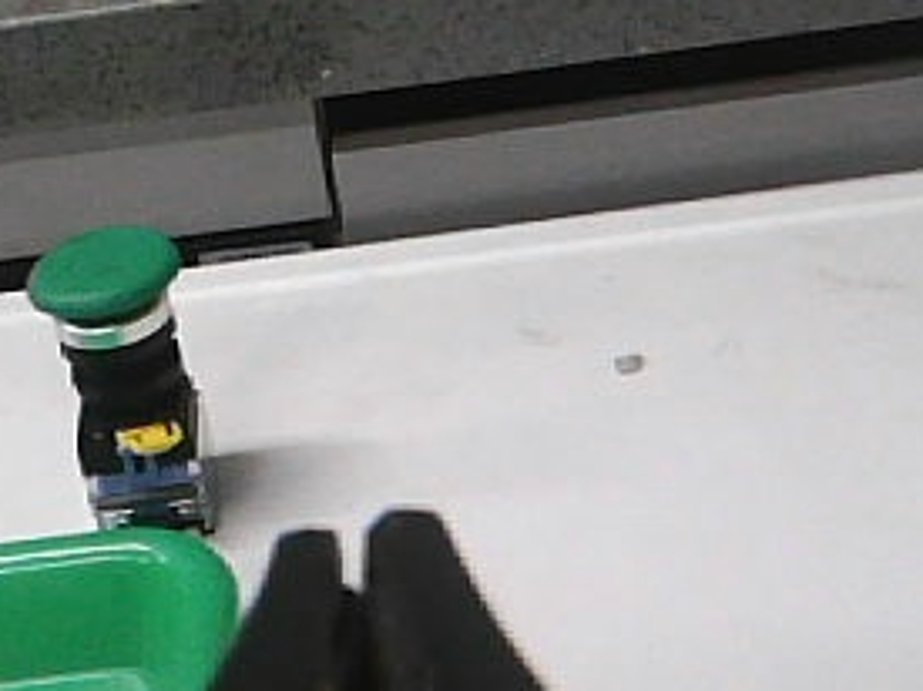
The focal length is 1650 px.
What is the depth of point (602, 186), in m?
0.561
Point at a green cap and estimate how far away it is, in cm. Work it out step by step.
Location: (102, 276)
Endpoints: (28, 295), (178, 257)
Size in the image = sqrt((178 - 28)**2 + (295 - 257)**2) = 155 px
Physical size ~ 3.8 cm
Depth = focal length * physical size / size in the image = 1650 * 3.8 / 155 = 40.5 cm
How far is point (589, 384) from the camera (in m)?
0.470
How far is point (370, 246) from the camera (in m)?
0.562
